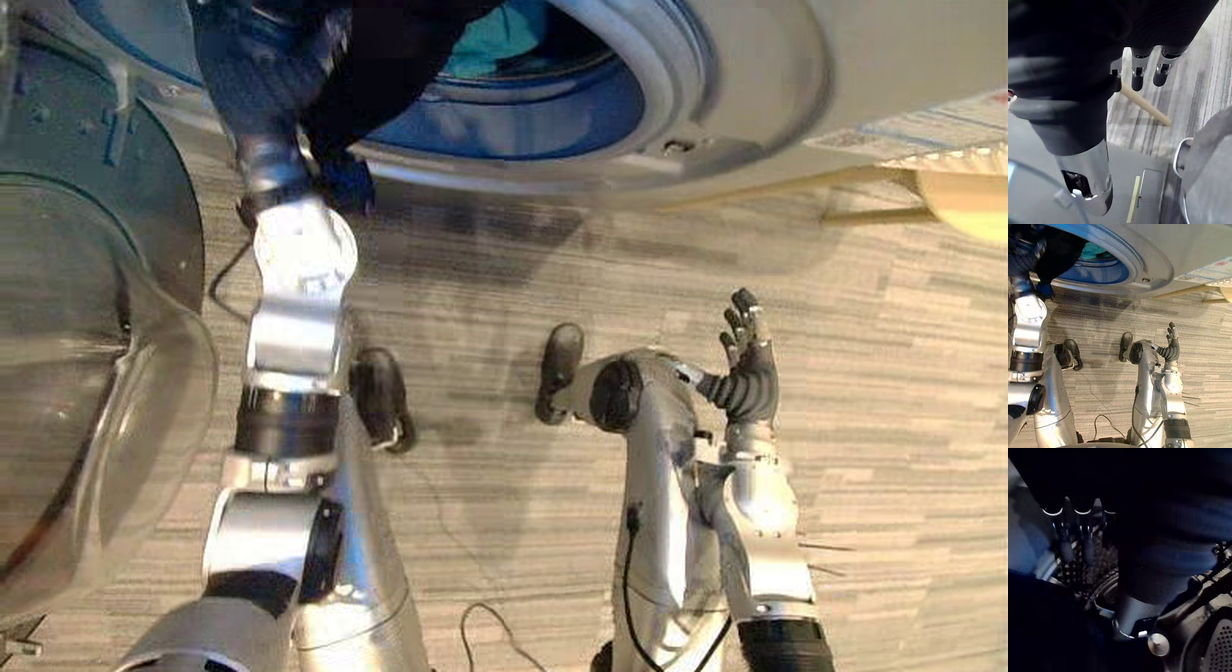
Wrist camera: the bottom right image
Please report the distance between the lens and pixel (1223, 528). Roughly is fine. around 5 centimeters
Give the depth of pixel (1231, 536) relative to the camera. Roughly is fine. around 6 centimeters
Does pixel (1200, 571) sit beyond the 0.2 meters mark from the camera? no
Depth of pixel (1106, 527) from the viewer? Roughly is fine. around 12 centimeters
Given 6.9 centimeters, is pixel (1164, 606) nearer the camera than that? no
